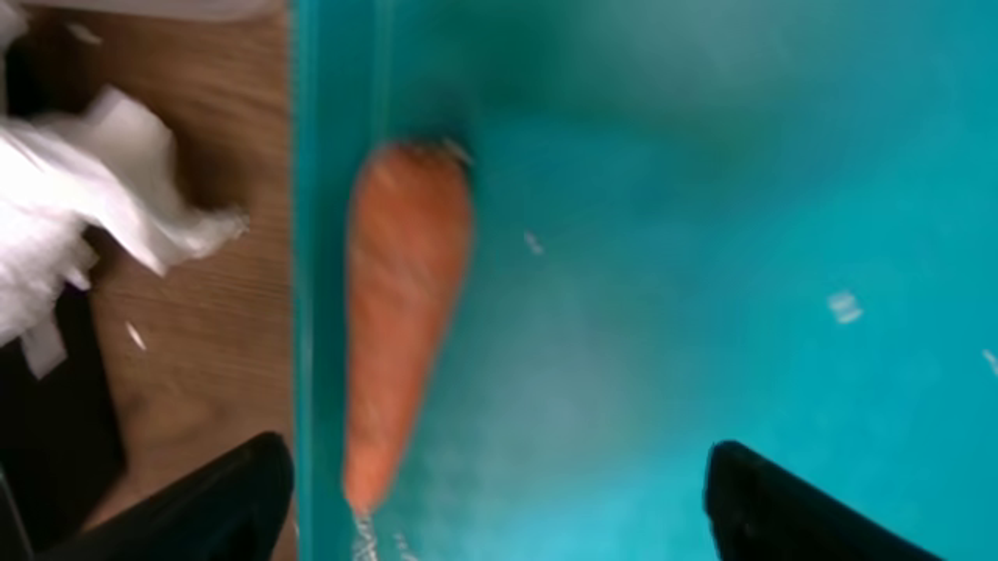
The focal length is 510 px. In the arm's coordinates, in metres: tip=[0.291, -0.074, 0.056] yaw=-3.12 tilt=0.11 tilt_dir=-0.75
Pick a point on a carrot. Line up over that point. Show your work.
Carrot: pixel (410, 212)
Spot straight below the gripper: (512, 320)
Offset right in the picture ≈ -0.022 m
Offset up in the picture ≈ 0.038 m
Picture right, in the arm's axes = (cos(yaw), sin(yaw)) = (cos(-3.12), sin(-3.12)) = (-1.000, -0.022)
Picture up, in the arm's axes = (-sin(yaw), cos(yaw)) = (0.022, -1.000)
Move = offset right × picture right + offset up × picture up = -0.022 × (-1.000, -0.022) + 0.038 × (0.022, -1.000) = (0.023, -0.038) m
Goal = tip + move = (0.291, -0.074) + (0.023, -0.038) = (0.314, -0.112) m
Length of the move = √(0.023² + (-0.038)²) = 0.044 m
Lined up to begin with (within 0.02 m)? 0.044 ≥ 0.02, so no
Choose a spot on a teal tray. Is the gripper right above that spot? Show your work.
Teal tray: pixel (733, 289)
Spot straight below the gripper: (512, 320)
Offset right in the picture ≈ 0.061 m
Offset up in the picture ≈ 0.014 m
Picture right, in the arm's axes = (cos(yaw), sin(yaw)) = (cos(-3.12), sin(-3.12)) = (-1.000, -0.022)
Picture up, in the arm's axes = (-sin(yaw), cos(yaw)) = (0.022, -1.000)
Move = offset right × picture right + offset up × picture up = 0.061 × (-1.000, -0.022) + 0.014 × (0.022, -1.000) = (-0.061, -0.015) m
Goal = tip + move = (0.291, -0.074) + (-0.061, -0.015) = (0.230, -0.089) m
Length of the move = √((-0.061)² + (-0.015)²) = 0.063 m
Lined up (within 0.02 m)? 0.063 ≥ 0.02, so no
